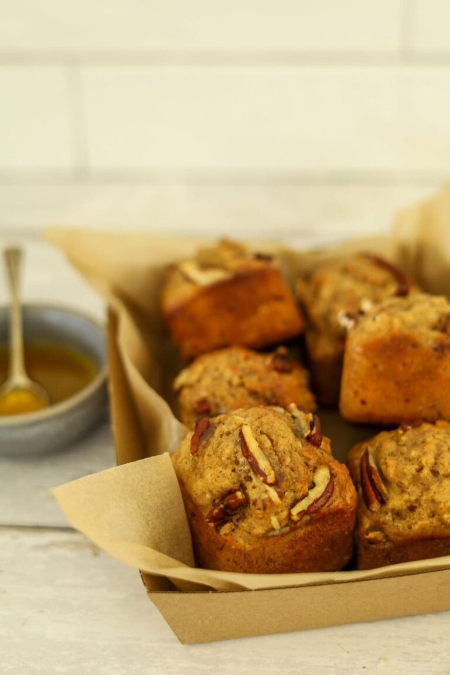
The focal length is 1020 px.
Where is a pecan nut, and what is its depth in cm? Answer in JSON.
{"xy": [255, 456], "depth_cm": 33.2}
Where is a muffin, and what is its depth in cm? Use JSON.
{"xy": [266, 494], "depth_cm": 32.7}
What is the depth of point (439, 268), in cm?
45.2
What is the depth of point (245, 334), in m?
0.424
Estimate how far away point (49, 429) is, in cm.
40.7
